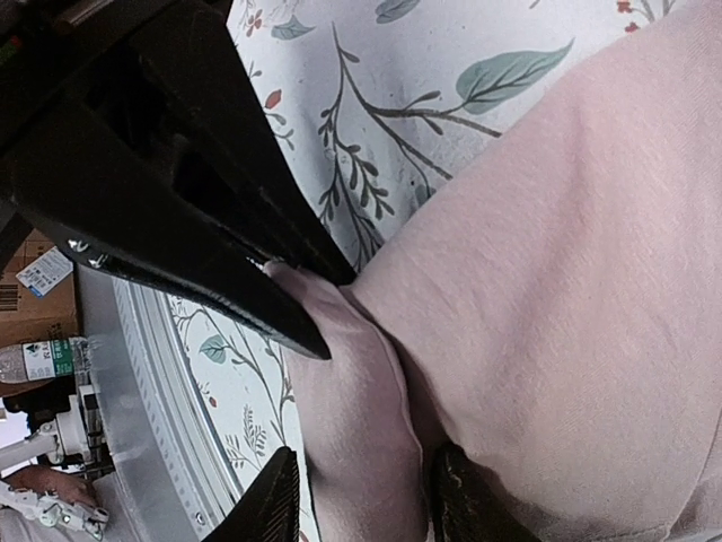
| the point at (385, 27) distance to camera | 4.1 in. |
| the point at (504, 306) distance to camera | 2.9 in. |
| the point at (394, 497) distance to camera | 3.1 in. |
